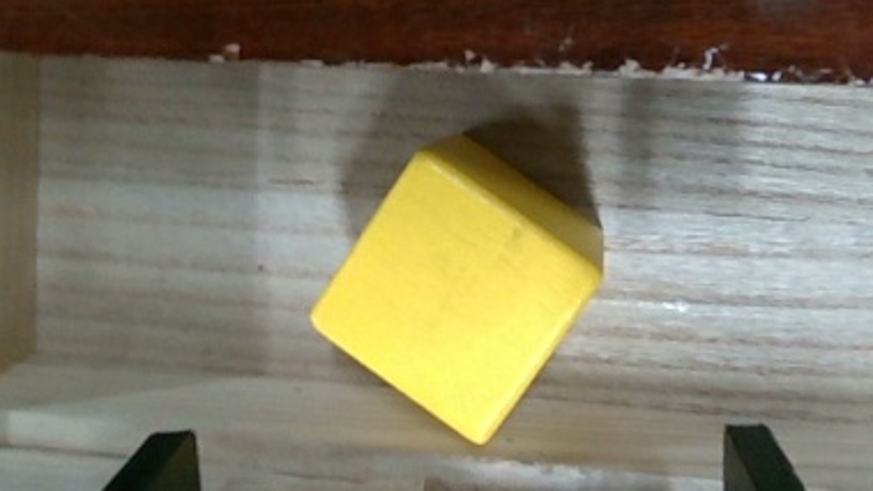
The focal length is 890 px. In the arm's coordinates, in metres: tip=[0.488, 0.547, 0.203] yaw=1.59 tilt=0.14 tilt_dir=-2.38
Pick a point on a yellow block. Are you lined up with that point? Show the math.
Yellow block: pixel (473, 270)
Where the gripper would land: (487, 386)
Gap right in the picture: about -0.003 m
Gap up in the picture: about 0.026 m
Picture right, in the arm's axes = (cos(yaw), sin(yaw)) = (cos(1.59), sin(1.59)) = (-0.019, 1.000)
Picture up, in the arm's axes = (-sin(yaw), cos(yaw)) = (-1.000, -0.019)
Move = gap right * picture right + gap up * picture up = -0.003 * (-0.019, 1.000) + 0.026 * (-1.000, -0.019) = (-0.026, -0.003) m
New position = tip + move = (0.488, 0.547) + (-0.026, -0.003) = (0.462, 0.544) m
Length of the move = sqrt((-0.026)^2 + (-0.003)^2) = 0.026 m
Lined up (within 0.02 m)? 0.026 >= 0.02, so no
